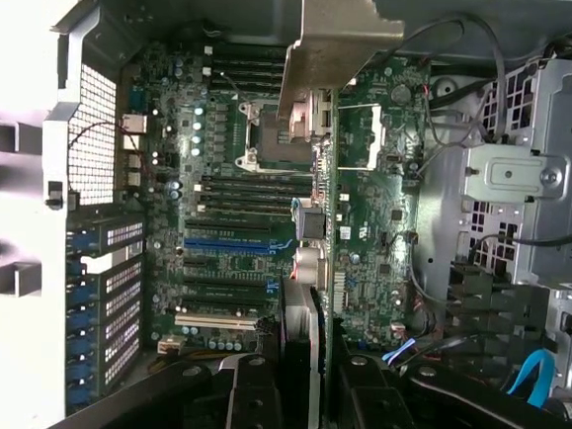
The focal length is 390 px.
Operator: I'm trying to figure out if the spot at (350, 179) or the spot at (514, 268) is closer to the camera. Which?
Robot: The spot at (514, 268).
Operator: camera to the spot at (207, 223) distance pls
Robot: Roughly 40.6 cm.
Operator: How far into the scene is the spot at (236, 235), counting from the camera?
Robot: Roughly 41.0 cm.
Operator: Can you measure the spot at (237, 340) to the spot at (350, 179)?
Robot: Roughly 21.1 cm.
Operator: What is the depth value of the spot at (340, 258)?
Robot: Roughly 41.5 cm.
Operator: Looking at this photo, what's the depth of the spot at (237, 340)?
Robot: Roughly 41.9 cm.
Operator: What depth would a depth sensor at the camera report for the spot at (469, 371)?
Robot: Roughly 35.4 cm.
